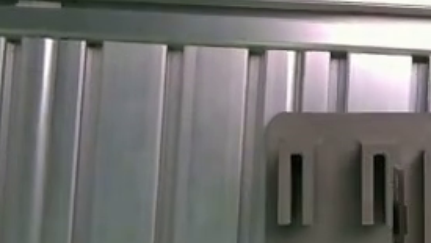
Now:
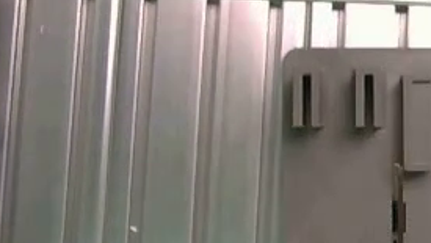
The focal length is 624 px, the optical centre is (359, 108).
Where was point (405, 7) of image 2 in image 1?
[425, 57]
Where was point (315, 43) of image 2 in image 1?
[308, 104]
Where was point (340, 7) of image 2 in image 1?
[341, 57]
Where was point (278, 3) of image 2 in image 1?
[259, 52]
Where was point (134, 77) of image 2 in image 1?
[72, 148]
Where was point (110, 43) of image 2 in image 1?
[41, 103]
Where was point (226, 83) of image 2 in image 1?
[192, 157]
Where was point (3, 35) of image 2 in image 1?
out of view
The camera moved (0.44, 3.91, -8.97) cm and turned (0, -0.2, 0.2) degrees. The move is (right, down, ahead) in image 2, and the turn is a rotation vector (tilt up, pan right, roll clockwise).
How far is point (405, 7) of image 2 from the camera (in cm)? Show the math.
In image 1: (425, 57)
Lens distortion: small
Without the rotation = (425, 57) rotated by (0, 0.2, -0.2) degrees = (427, 57)
Disparity in y = 57 − 7 = 50 px
Pixels from centre = 57 − 108 = -51 px
Depth = (focal length × move down − pixels from centre × move ahead) / disparity = (624 × 3.91 − (-51) × (-8.97)) / 50 = (2439.84 − 457.47) / 50 = 1982.37 / 50 = 39.6 cm
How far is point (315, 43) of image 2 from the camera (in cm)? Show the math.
In image 1: (308, 104)
Lens distortion: small
Without the rotation = (308, 104) rotated by (0, 0.2, -0.2) degrees = (310, 104)
Disparity in y = 104 − 43 = 61 px
Pixels from centre = 104 − 108 = -4 px
Depth = (focal length × move down − pixels from centre × move ahead) / disparity = (624 × 3.91 − (-4) × (-8.97)) / 61 = (2439.84 − 35.88) / 61 = 2403.96 / 61 = 39.4 cm
